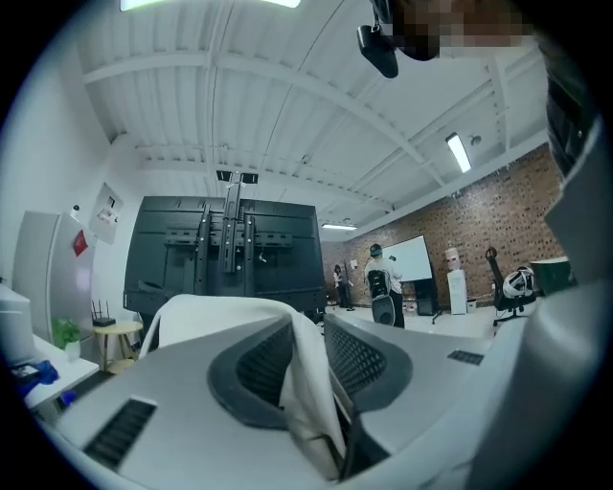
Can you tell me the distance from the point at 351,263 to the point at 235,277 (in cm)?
500.2

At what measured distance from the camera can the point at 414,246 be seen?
2.78 meters

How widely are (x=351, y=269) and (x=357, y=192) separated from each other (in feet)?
9.75

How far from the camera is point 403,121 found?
1420 mm

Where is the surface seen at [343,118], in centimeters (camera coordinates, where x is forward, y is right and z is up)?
(147.8, 46.0, 158.1)

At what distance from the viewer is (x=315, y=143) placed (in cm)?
187.1

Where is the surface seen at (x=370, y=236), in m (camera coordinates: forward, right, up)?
(4.652, 2.130, 0.172)

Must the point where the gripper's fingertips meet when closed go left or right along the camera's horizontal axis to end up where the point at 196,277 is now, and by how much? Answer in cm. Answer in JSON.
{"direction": "left", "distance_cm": 49.4}

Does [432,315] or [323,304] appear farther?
[432,315]

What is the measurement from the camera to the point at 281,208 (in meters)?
0.96

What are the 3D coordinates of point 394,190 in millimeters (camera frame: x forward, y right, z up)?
(3224, 2198, 1294)

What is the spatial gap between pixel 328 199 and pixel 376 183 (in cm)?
121.2

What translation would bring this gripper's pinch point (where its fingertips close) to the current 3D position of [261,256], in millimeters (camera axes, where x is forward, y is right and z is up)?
(540, -222, -17)

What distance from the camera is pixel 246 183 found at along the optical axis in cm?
87.4

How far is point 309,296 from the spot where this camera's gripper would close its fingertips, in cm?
74.0

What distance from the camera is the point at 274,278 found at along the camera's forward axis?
77.3 cm

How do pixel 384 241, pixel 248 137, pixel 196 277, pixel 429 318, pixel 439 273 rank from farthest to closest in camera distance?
pixel 384 241, pixel 439 273, pixel 429 318, pixel 248 137, pixel 196 277

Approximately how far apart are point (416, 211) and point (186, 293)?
4571mm

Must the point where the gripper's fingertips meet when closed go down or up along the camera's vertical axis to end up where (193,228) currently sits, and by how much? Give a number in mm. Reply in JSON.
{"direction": "up", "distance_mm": 123}

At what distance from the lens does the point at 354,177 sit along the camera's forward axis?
2726 millimetres

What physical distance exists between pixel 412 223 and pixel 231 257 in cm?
426.5

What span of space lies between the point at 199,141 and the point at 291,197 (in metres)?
2.13

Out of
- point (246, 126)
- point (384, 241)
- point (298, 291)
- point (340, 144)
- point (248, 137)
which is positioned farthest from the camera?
point (384, 241)

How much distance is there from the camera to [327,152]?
2066 mm

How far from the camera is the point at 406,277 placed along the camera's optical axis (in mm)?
2871

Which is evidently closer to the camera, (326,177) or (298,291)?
(298,291)
